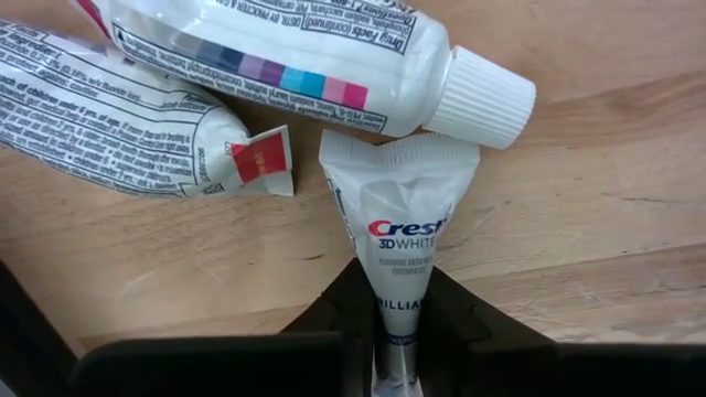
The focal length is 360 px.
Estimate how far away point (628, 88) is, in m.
0.08
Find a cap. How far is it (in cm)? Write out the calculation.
Pixel: (483, 110)
Edges: (469, 139), (498, 66)
Apparent size = √((498 - 469)² + (139 - 66)²) = 79 px
True size ≈ 1.5 cm
Distance = focal length · true size / apparent size = 360 · 1.5 / 79 = 6.8 cm
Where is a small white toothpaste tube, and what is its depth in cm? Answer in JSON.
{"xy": [116, 122], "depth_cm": 7.3}
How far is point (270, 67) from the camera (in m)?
0.07
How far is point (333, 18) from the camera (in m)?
0.06
